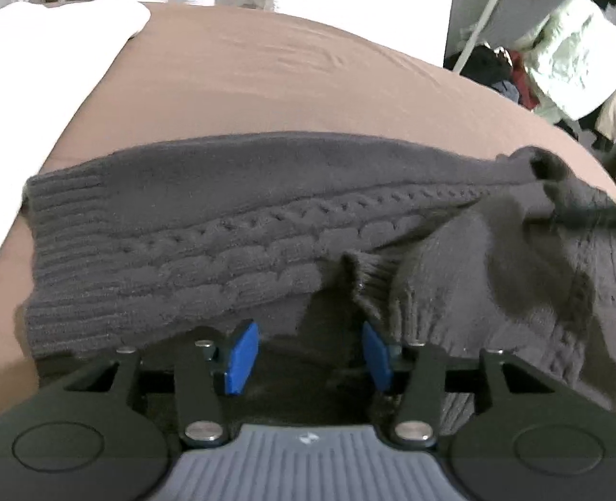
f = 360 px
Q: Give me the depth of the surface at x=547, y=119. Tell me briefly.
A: 37.9 inches, roughly.
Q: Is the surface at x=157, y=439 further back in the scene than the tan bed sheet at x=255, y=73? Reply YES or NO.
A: NO
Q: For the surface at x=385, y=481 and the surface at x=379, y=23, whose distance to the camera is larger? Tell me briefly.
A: That's the surface at x=379, y=23.
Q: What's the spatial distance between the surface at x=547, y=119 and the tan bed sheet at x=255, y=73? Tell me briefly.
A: I get 43.1 inches.
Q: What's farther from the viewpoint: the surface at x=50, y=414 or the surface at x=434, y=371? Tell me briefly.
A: Farther: the surface at x=434, y=371
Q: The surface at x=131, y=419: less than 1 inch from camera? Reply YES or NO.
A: NO
